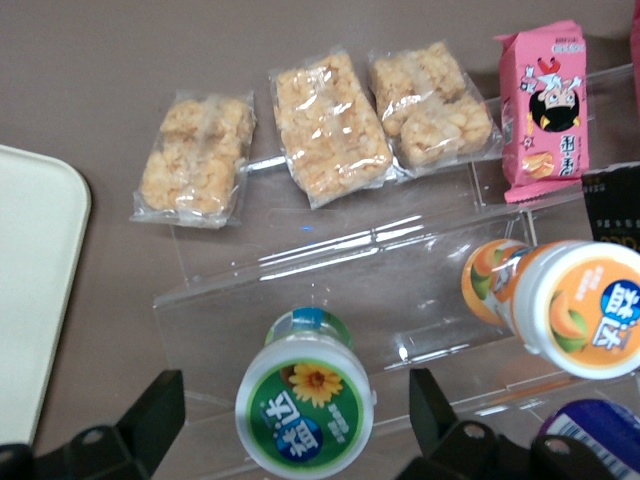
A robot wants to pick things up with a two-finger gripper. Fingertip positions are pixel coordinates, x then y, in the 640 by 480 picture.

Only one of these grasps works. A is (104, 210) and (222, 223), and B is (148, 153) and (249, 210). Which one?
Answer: B

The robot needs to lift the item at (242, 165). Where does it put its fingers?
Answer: [[147, 147], [263, 162]]

